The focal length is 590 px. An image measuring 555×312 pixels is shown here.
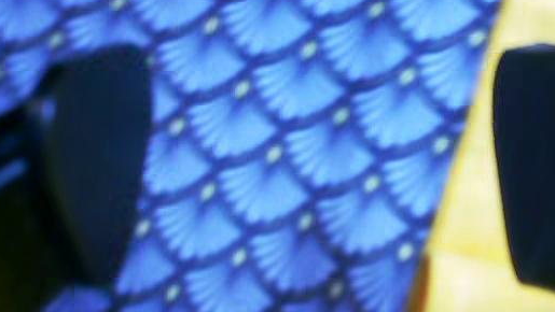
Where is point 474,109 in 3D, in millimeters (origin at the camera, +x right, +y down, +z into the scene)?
(70, -17, 201)

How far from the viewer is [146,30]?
8.90 inches

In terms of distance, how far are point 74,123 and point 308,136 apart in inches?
5.35

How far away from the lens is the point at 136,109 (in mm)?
104

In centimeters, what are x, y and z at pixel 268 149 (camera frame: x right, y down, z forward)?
(-0.3, -0.3, 21.8)

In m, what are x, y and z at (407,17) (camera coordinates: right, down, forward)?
(0.047, -0.050, 0.205)

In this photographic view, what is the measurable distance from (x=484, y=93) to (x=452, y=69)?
0.01 m

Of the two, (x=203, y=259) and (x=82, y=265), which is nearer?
(x=82, y=265)

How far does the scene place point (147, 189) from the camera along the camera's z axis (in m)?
0.23

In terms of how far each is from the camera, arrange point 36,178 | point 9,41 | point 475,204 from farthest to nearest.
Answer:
point 9,41 > point 475,204 > point 36,178

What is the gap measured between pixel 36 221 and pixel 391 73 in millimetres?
149

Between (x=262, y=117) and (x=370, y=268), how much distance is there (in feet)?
0.22

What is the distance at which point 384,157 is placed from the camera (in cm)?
20.8

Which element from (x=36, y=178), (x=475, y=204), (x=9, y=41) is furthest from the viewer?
(x=9, y=41)

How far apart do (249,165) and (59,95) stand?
14.1 centimetres

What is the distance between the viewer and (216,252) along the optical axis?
8.79 inches

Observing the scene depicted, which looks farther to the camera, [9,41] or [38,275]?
[9,41]

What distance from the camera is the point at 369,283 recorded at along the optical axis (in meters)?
0.21

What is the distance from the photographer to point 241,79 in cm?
21.9

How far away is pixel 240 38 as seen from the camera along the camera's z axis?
0.22 m

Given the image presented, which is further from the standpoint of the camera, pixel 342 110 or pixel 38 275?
pixel 342 110

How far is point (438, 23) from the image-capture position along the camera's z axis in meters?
0.20

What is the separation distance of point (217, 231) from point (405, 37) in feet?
0.33
